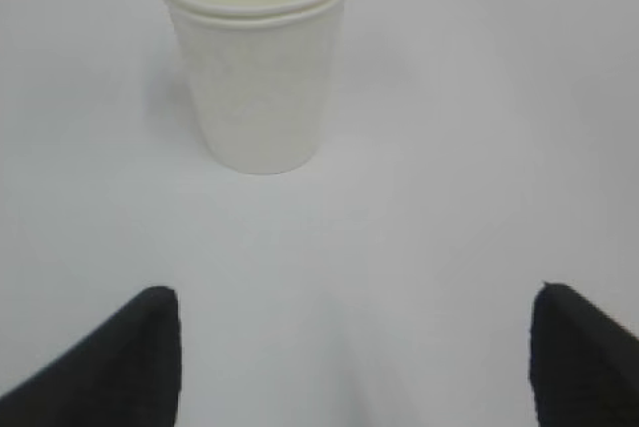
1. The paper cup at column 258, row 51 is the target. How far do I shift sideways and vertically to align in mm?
33 mm left, then 27 mm up.
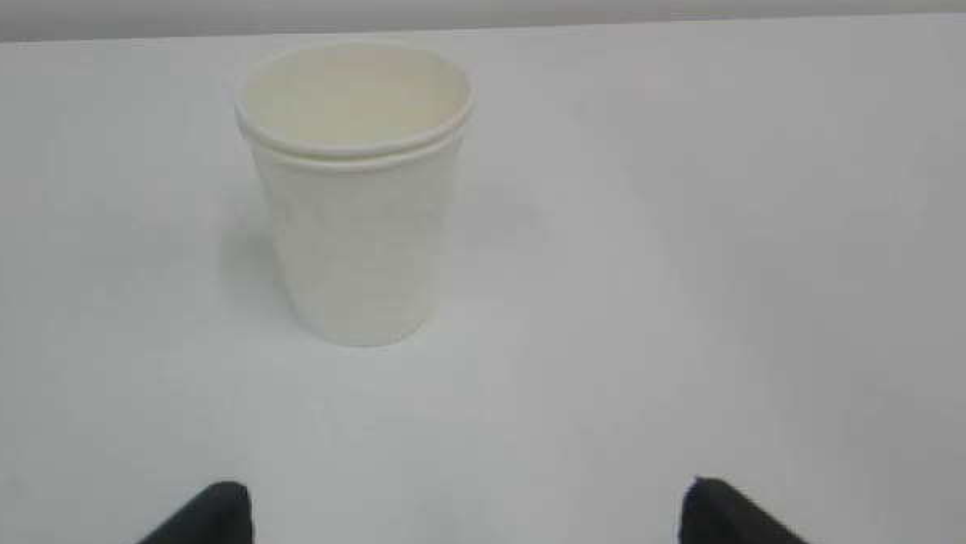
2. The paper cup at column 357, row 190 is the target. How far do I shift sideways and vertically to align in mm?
30 mm left, then 30 mm up.
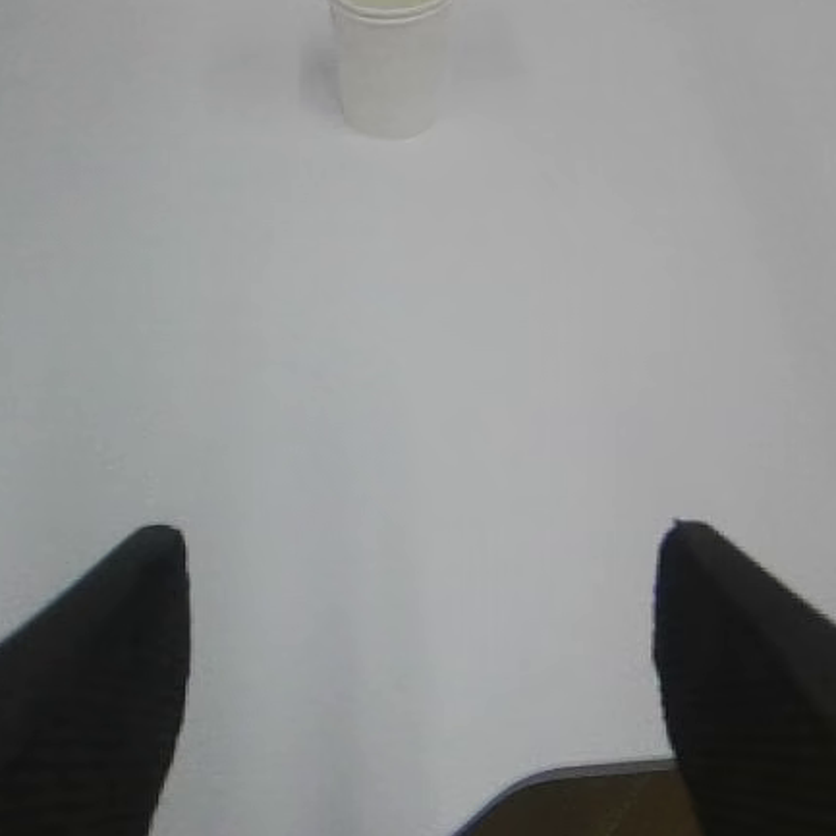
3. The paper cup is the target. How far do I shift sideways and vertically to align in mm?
11 mm left, then 49 mm up.
